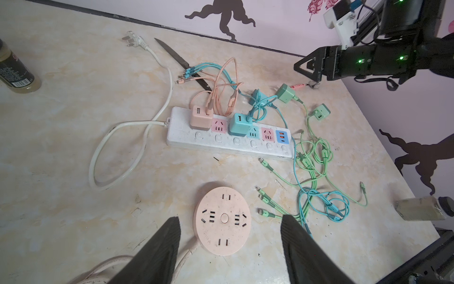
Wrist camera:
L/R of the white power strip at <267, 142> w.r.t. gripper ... Right
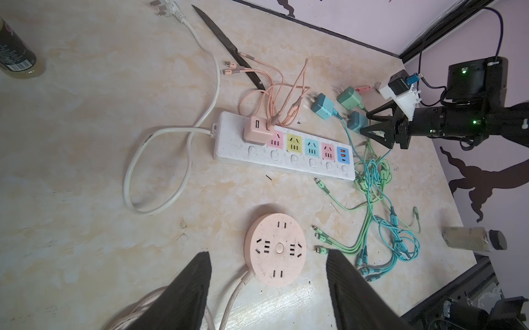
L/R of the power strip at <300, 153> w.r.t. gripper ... Right
